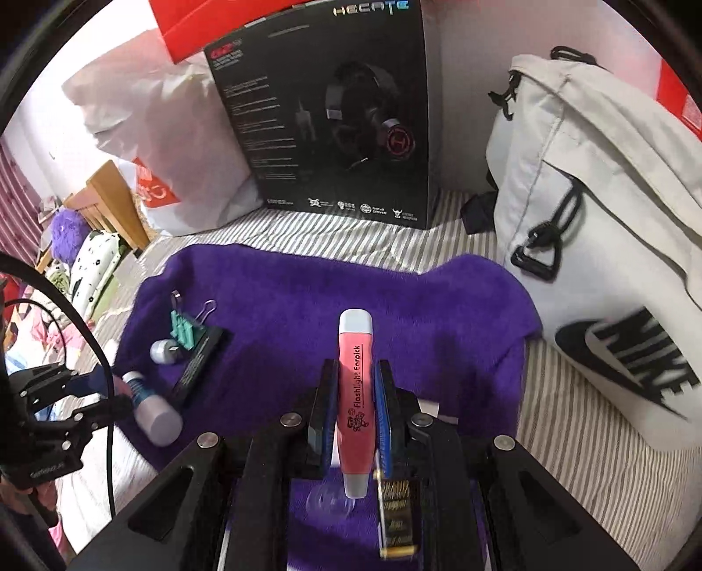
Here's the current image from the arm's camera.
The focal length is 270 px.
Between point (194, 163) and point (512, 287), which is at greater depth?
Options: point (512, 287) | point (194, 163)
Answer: point (194, 163)
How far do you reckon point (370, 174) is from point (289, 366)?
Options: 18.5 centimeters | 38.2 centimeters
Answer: 18.5 centimeters
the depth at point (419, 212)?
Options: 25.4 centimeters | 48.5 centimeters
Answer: 25.4 centimeters
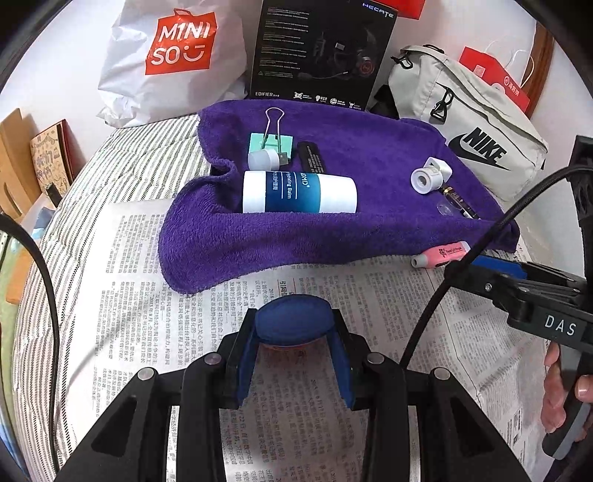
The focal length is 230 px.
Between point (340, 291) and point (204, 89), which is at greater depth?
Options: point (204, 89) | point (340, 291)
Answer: point (204, 89)
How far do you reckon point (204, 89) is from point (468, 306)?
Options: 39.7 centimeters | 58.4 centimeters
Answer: 39.7 centimeters
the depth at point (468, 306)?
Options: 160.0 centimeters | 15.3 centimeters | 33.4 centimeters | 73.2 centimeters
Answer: 15.3 centimeters
